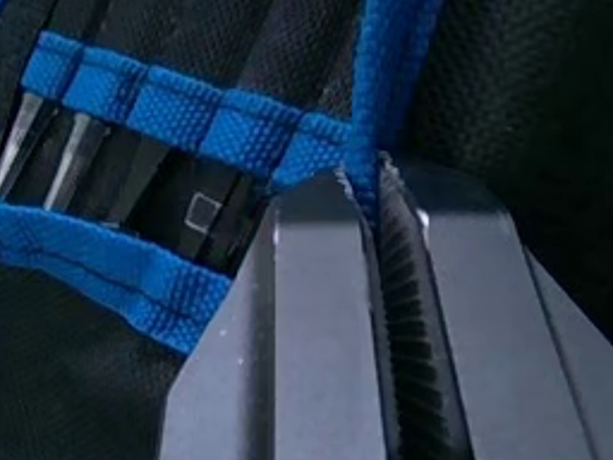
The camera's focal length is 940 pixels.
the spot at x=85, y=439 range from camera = 5 inches
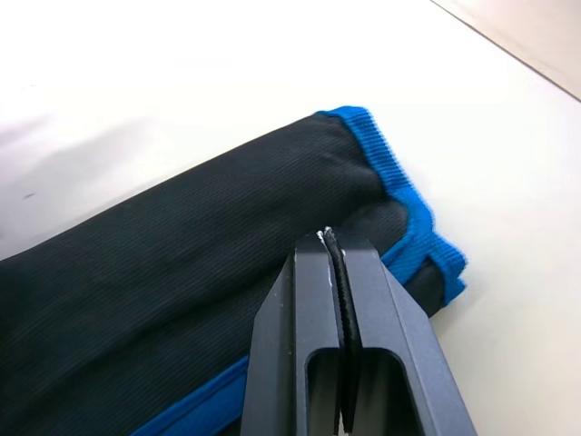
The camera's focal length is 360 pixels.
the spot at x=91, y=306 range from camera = 3 inches
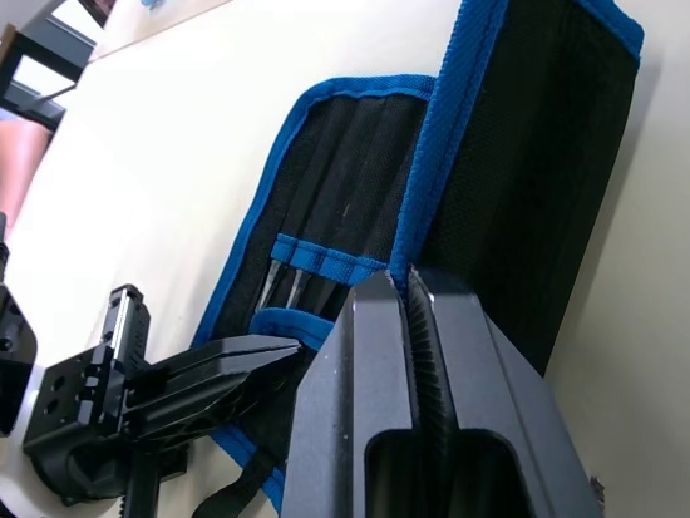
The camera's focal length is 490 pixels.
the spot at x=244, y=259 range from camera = 9 inches
